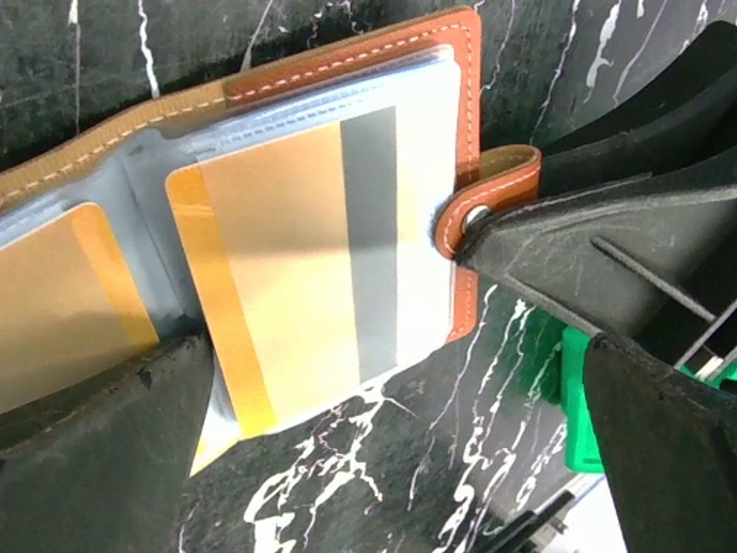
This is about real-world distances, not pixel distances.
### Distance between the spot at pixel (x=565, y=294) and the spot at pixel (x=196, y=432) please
10.3 cm

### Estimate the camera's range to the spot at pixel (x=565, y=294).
17.4 cm

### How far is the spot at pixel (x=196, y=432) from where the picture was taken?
14.4 cm

